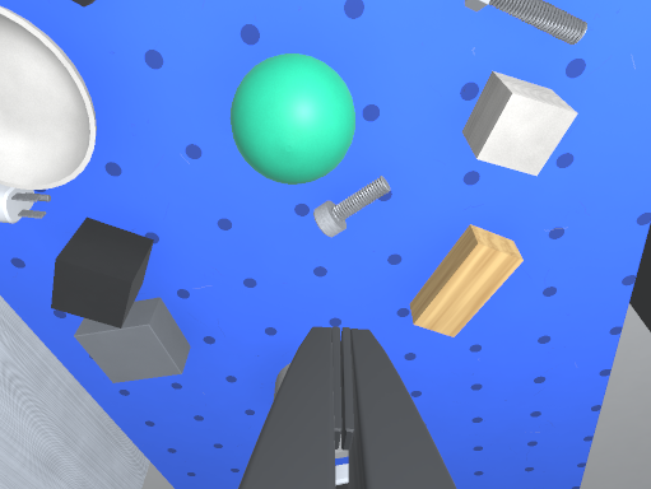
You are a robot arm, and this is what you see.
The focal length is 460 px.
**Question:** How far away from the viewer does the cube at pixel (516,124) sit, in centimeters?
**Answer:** 24.5 cm.

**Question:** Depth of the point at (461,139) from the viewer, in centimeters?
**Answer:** 29.0 cm.

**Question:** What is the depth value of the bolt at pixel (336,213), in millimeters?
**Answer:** 304 mm.

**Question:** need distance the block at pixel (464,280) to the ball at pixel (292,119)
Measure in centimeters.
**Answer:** 18.1 cm.

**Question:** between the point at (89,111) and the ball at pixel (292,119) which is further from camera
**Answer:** The point at (89,111).

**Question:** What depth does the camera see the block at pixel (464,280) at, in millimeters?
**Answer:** 329 mm.

